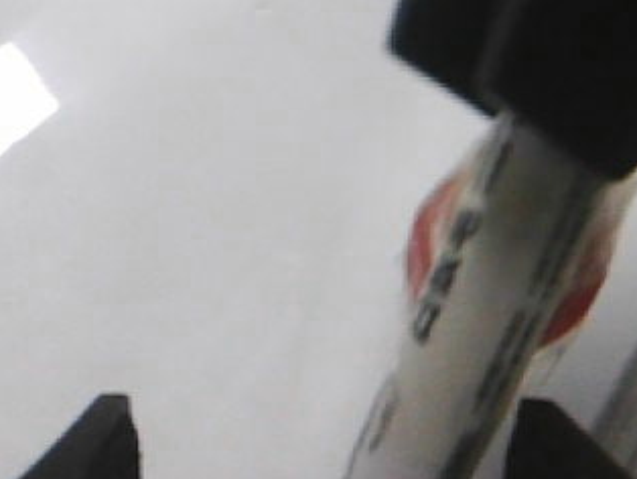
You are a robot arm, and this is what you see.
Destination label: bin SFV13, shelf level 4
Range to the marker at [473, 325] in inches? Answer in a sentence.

Measured from the camera, the marker at [473, 325] is 4.9 inches away.

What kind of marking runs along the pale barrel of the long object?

Blurry dark printed lettering

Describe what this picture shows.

A blurry close-up shows a whitish, marker-like object with a black end and dark printing, in front of something red and round on a pale surface, with dark gripper tips at the bottom edge.

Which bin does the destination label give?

SFV13

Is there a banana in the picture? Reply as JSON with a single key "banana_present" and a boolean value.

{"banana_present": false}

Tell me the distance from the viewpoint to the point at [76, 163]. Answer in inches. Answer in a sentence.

The camera is separated from the point at [76, 163] by 9.1 inches.

